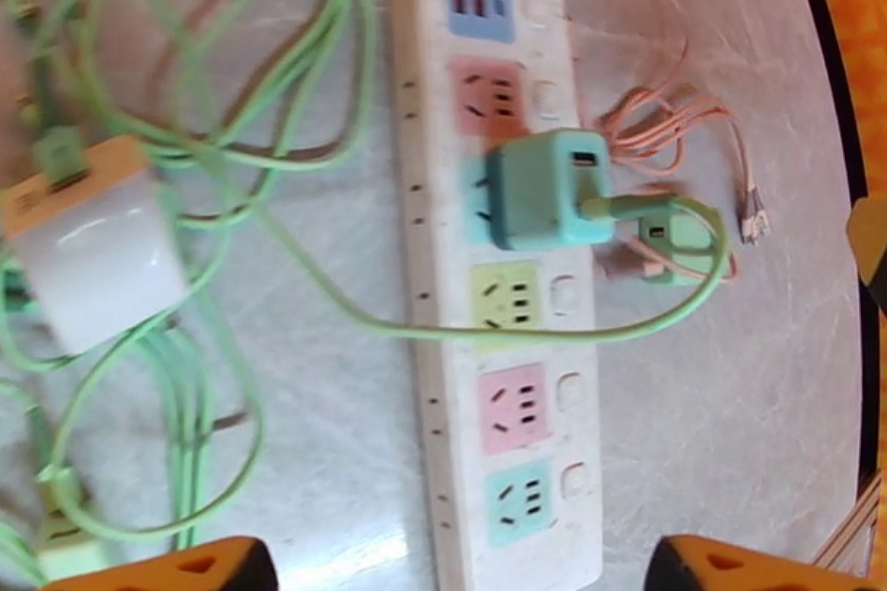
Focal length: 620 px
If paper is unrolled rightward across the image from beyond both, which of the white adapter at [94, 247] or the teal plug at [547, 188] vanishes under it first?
The white adapter
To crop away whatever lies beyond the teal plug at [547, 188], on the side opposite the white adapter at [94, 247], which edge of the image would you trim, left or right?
Right
